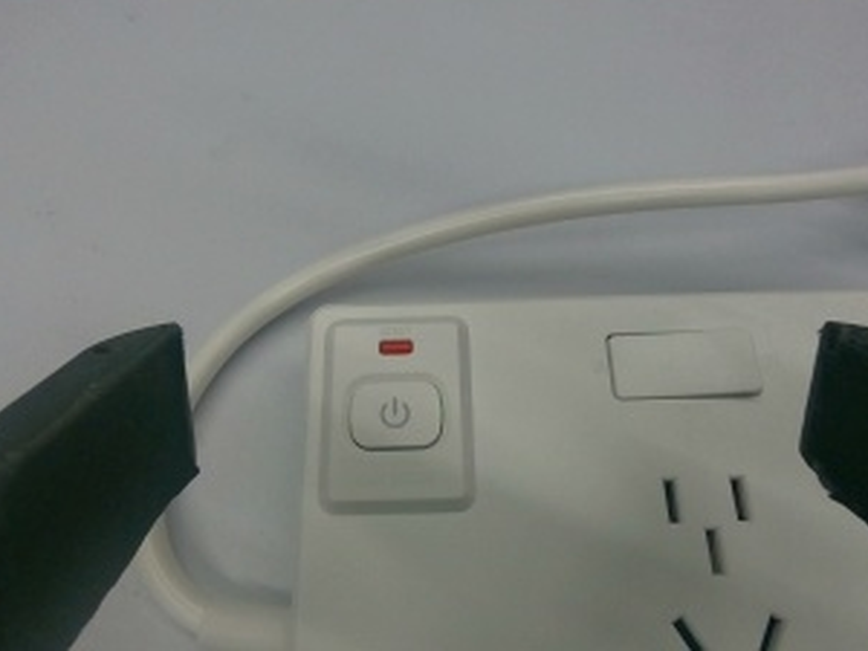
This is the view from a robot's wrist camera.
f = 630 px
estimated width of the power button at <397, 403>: 1.8cm.
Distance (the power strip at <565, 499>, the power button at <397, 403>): 3.6cm.
